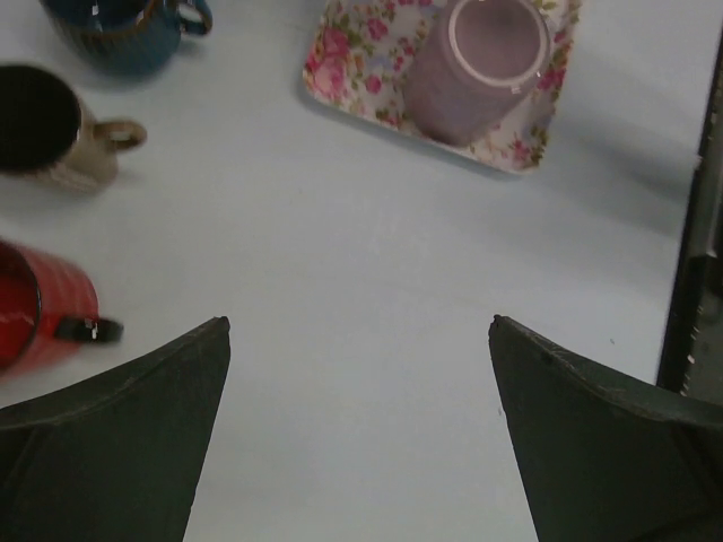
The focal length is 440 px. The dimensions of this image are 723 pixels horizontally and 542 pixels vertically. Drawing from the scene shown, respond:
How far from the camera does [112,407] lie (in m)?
0.08

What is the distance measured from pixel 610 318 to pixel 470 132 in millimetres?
205

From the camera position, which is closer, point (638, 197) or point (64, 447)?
point (64, 447)

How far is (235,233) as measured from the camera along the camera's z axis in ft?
1.12

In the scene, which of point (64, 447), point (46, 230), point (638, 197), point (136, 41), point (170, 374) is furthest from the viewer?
point (638, 197)

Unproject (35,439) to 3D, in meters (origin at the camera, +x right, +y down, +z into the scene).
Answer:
(-0.047, 0.023, 0.062)

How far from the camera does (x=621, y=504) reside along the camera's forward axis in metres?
0.07

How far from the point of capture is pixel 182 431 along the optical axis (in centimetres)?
11.0

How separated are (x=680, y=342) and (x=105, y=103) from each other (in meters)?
0.53

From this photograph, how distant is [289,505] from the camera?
332 millimetres

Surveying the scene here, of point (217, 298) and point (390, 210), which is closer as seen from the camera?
point (217, 298)

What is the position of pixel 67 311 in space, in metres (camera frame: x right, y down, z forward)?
(-0.180, 0.022, 0.263)

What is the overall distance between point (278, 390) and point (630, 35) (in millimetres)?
456

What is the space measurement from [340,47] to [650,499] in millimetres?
381

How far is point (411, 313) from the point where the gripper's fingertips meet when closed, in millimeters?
214

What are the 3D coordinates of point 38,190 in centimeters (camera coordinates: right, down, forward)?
(-24.1, -6.2, 32.3)

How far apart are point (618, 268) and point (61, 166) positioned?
429mm

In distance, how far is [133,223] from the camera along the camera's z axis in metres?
0.33

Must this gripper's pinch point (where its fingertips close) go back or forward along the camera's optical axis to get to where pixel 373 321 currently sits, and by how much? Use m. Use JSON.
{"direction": "forward", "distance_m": 0.204}

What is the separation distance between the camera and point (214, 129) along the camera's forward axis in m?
0.35

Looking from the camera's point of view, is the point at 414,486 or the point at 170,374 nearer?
the point at 170,374

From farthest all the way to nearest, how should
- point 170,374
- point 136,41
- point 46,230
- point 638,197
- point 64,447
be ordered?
point 638,197 > point 46,230 > point 136,41 > point 170,374 > point 64,447

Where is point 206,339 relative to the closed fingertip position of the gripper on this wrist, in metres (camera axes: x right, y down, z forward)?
(-0.044, 0.001, -0.023)

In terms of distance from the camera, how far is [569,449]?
0.301 feet

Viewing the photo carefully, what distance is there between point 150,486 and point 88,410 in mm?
30

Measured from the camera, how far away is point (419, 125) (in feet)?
1.20

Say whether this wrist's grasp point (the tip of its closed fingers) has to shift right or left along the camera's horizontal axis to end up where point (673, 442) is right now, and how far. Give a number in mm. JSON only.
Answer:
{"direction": "right", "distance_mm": 45}
